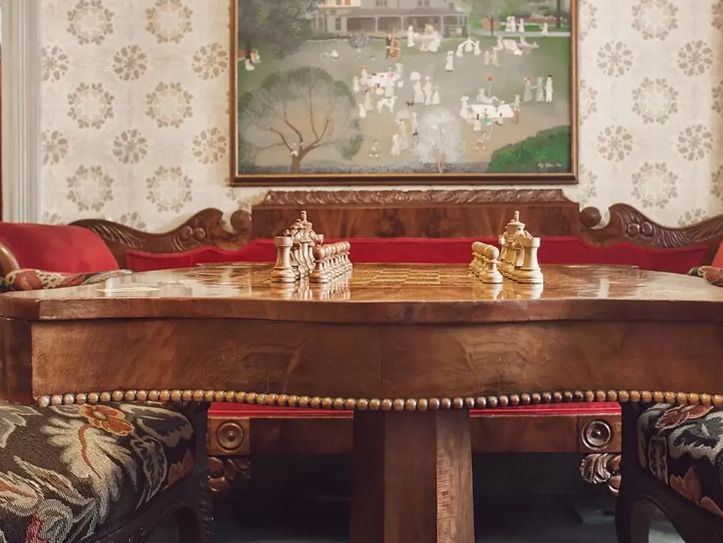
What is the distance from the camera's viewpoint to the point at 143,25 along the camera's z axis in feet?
11.2

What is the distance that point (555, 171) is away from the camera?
329 cm

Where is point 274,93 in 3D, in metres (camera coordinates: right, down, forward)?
(-0.35, -0.73, 3.35)

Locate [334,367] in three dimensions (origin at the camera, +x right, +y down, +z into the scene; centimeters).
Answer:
(-3, 11, 96)

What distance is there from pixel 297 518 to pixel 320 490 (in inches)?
5.7

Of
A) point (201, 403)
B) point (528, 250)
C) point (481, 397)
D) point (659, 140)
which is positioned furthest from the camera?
point (659, 140)

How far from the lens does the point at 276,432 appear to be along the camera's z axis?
2410mm

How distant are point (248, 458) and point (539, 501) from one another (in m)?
1.03

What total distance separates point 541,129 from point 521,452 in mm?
1435

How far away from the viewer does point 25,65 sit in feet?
11.2

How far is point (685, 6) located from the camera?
10.7 feet

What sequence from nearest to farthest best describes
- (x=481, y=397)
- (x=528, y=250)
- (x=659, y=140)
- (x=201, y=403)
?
1. (x=481, y=397)
2. (x=528, y=250)
3. (x=201, y=403)
4. (x=659, y=140)

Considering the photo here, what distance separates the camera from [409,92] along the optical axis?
332 cm

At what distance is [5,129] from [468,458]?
8.94 feet

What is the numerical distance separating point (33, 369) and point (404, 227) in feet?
7.74

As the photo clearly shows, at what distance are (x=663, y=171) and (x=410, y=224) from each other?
43.1 inches

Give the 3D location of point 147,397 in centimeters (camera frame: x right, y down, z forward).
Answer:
(-26, 16, 102)

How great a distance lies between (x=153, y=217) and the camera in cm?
343

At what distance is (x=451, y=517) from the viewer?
134 cm

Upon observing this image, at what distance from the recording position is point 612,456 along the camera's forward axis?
2323 millimetres

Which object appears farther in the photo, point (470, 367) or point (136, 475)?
point (136, 475)

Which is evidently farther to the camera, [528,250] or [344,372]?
[528,250]

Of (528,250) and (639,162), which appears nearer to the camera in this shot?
(528,250)
